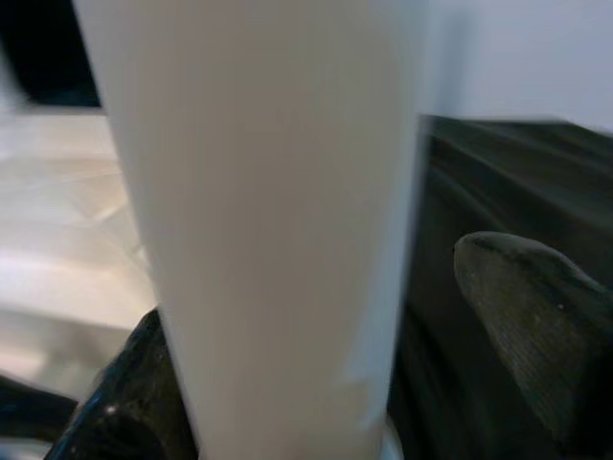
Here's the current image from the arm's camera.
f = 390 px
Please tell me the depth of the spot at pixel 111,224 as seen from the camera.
0.263 meters
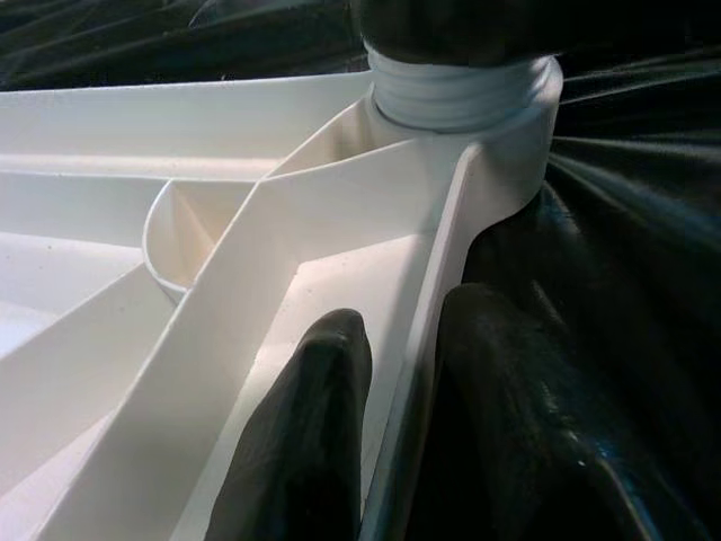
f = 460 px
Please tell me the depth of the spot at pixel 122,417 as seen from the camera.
0.100 meters
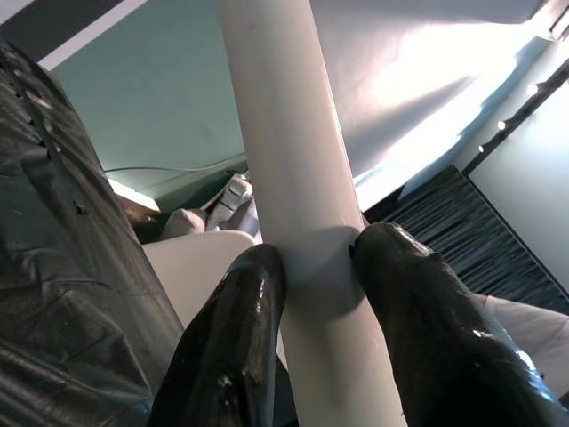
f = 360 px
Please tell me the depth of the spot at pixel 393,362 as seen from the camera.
0.072 meters
